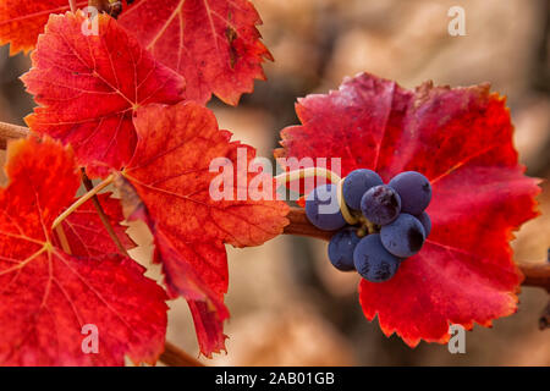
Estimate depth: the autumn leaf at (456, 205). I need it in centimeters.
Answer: About 28.0cm.
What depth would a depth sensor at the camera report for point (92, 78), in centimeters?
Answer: It's about 25.4cm away.
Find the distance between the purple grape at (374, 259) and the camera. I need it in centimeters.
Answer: Roughly 25.9cm.
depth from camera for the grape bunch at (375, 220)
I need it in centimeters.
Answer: Roughly 25.7cm from the viewpoint.
